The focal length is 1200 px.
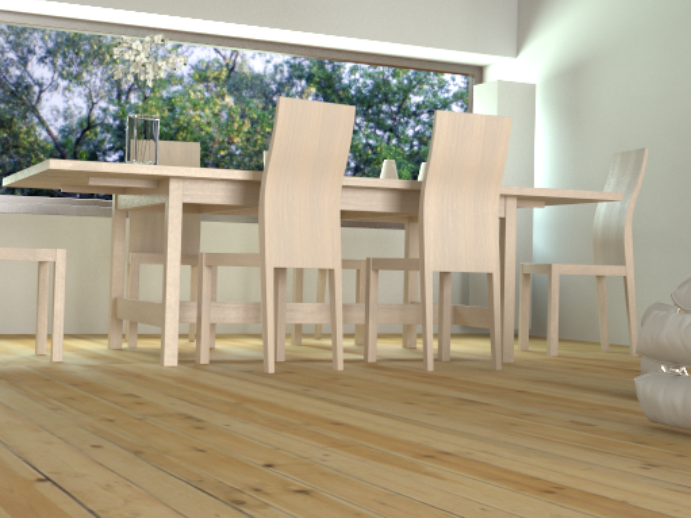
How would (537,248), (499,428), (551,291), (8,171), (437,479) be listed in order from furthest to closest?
(537,248), (8,171), (551,291), (499,428), (437,479)

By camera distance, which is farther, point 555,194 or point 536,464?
point 555,194

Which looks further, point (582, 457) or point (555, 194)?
point (555, 194)

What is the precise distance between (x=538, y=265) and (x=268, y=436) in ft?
10.8

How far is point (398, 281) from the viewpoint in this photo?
24.2 ft

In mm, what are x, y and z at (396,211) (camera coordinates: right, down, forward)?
(213, -197, 4980)

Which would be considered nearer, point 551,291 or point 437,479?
point 437,479

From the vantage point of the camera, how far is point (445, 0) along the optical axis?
24.7ft

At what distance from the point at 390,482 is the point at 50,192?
16.5 ft

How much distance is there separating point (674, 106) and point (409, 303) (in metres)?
1.83

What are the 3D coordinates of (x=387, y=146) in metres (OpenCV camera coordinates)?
(0.27, -0.74, 7.83)

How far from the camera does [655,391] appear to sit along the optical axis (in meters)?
3.01

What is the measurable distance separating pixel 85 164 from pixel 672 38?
3.54 m

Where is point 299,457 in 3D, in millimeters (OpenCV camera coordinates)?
(-94, 406, 2463)

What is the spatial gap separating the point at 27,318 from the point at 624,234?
3.12m

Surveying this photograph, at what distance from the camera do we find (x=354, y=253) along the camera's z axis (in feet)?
23.8

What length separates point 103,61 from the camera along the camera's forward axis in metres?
6.98

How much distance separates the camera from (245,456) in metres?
2.46

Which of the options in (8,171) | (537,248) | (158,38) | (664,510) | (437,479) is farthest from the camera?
(537,248)

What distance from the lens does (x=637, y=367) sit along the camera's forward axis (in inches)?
203

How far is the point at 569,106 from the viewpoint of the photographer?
725 centimetres

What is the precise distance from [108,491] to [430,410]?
1.46 meters

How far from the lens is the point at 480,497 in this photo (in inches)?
82.2
